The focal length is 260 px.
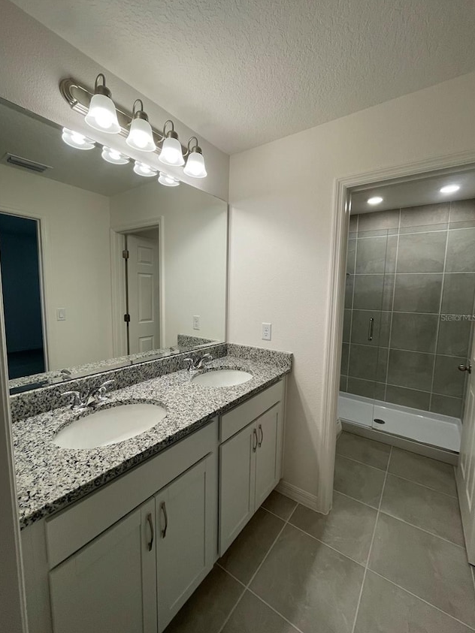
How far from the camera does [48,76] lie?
100cm

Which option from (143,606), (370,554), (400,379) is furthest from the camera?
(400,379)

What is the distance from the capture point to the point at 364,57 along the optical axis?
1095 mm

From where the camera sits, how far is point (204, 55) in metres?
1.11

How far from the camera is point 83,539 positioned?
2.33 feet

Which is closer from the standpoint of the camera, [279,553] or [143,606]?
[143,606]

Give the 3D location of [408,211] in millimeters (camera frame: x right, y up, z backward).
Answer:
(1815, 1117, -2769)

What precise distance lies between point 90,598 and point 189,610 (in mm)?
660

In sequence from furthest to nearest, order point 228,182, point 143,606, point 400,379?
point 400,379, point 228,182, point 143,606

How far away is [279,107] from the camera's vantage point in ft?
4.62

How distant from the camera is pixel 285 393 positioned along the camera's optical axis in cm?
175

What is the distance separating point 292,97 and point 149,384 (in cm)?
167

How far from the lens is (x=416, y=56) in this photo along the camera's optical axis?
3.56ft

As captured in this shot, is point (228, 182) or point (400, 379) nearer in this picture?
point (228, 182)

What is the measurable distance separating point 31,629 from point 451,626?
61.9 inches

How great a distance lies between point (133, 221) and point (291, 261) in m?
0.97

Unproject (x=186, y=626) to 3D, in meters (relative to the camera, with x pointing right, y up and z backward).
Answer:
(-0.21, -1.30, -1.09)

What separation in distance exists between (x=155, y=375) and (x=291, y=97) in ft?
5.42

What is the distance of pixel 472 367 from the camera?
5.39ft

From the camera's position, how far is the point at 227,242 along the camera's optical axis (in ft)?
6.36

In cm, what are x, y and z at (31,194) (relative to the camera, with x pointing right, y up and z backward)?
(-83, 49, -105)

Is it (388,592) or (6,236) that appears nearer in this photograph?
(6,236)

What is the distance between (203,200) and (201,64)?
2.41ft
